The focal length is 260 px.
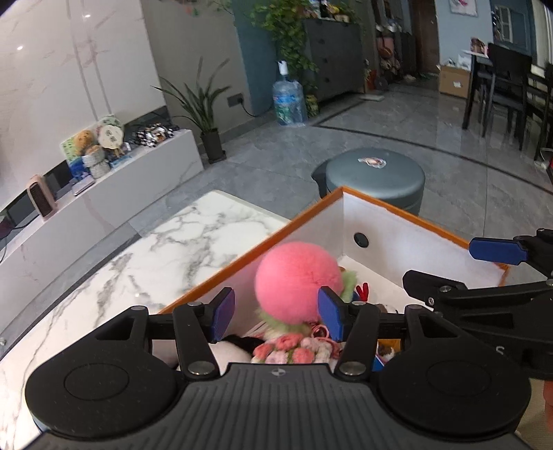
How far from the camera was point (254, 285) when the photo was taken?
0.251 metres

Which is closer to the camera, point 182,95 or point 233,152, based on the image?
point 182,95

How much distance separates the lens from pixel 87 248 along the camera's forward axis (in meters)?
1.194

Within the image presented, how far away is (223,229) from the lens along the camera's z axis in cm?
46.0

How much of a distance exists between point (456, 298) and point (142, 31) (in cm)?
195.6

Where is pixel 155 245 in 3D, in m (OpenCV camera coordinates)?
(-0.237, 0.026, 0.457)

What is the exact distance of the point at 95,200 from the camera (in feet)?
3.802

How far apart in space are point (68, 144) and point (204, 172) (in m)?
0.947

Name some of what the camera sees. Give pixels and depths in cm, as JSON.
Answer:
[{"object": "white marble table", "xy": [166, 256], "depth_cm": 42.6}, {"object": "orange-rimmed white box", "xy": [408, 228], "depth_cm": 25.5}]

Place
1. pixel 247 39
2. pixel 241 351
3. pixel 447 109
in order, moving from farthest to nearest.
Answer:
pixel 447 109 → pixel 247 39 → pixel 241 351

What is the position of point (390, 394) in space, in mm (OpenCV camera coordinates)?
(27, 38, 48)

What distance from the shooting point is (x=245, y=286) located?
0.802 feet

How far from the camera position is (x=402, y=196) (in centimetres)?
49.0

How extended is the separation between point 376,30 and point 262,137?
3555mm

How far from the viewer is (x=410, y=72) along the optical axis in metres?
3.977

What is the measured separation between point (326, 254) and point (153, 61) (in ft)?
5.943

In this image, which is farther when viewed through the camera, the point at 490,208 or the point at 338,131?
the point at 338,131

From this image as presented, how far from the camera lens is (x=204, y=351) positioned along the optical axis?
0.068 metres
